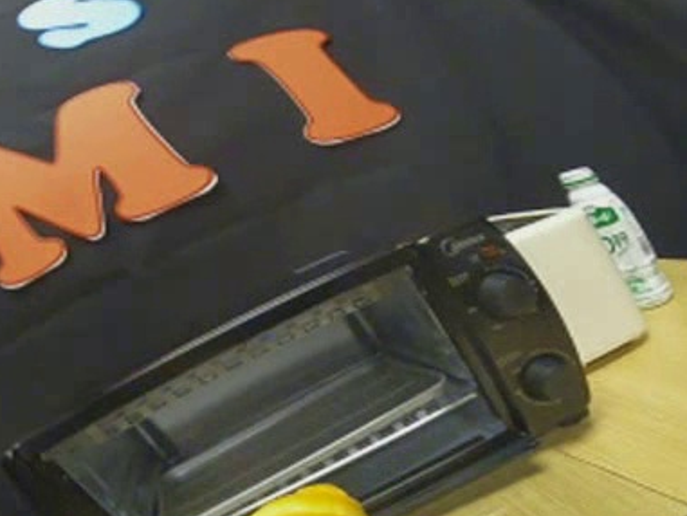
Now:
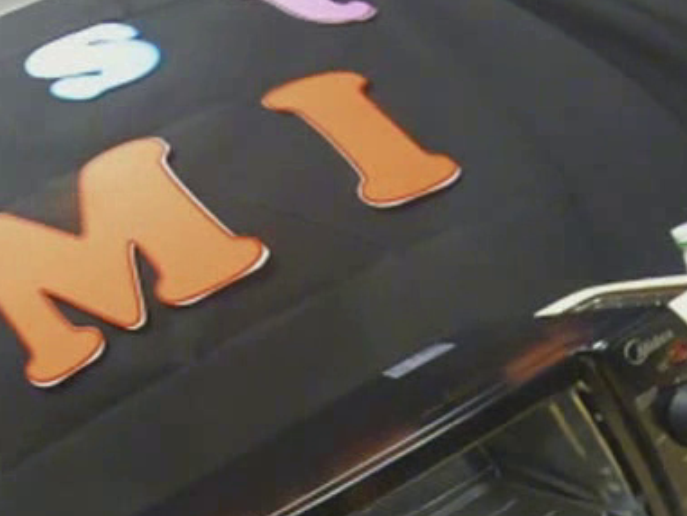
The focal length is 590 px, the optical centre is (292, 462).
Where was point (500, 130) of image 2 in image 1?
[444, 84]
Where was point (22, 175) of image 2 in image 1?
[5, 112]
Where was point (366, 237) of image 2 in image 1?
[306, 170]
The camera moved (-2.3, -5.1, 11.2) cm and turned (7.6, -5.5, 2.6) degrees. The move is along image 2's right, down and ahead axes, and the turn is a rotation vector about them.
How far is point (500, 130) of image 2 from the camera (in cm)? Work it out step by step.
Same point in image 1: (444, 84)
Lens distortion: too large to triangulate
Estimated depth ≈ 66.9 cm
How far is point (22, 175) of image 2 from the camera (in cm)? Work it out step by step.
Same point in image 1: (5, 112)
Lens distortion: too large to triangulate
Estimated depth ≈ 65.1 cm
